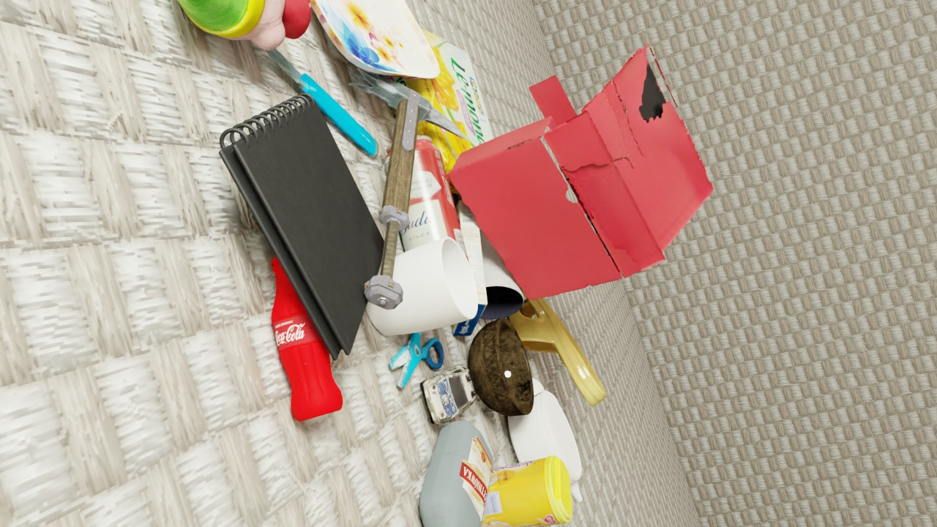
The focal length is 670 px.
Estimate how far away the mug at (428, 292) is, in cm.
66.0
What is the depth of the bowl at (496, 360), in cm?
82.9
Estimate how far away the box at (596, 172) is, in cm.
77.5
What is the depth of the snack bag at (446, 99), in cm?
88.6
